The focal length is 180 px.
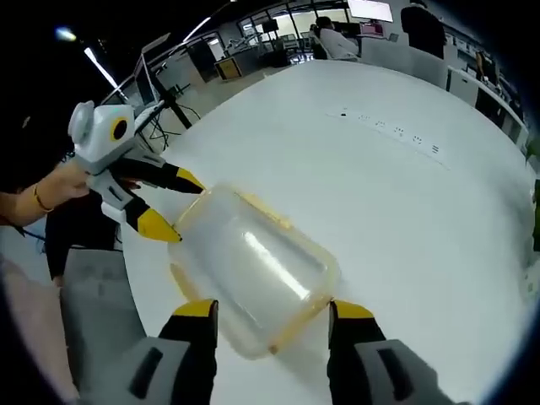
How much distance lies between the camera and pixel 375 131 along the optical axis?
0.273 metres

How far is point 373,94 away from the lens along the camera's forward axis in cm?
35.1

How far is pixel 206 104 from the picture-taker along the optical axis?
293.2 cm

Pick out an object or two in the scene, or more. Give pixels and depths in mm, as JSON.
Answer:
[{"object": "white table", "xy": [406, 194], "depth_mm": 198}]

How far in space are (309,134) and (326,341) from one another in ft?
1.108

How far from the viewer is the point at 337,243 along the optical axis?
200 mm

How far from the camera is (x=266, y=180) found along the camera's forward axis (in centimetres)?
28.5

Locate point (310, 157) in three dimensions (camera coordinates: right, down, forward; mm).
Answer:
(66, -101, 283)

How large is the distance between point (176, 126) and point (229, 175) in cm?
313.9

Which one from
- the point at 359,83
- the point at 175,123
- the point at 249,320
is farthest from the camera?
the point at 175,123

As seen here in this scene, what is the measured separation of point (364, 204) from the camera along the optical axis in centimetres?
21.2

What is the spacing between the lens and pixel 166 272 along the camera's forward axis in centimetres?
25.8

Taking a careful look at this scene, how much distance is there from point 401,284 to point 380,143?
0.777 ft

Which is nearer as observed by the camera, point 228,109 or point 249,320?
point 249,320

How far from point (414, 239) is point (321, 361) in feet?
0.590

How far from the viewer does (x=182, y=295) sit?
0.227 m

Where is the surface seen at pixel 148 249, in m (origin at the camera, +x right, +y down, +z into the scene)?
(-0.253, 0.066, 0.300)

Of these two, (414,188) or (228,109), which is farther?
(228,109)
